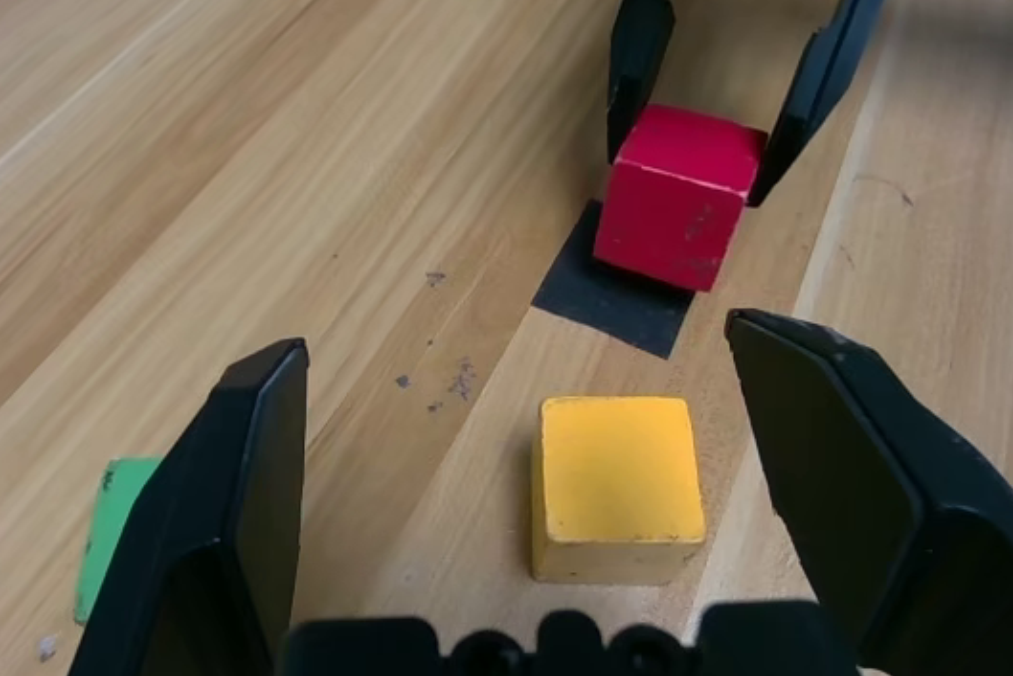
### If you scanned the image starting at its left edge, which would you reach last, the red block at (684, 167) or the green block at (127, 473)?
The red block

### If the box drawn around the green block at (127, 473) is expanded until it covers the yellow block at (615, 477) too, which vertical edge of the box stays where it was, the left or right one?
Left

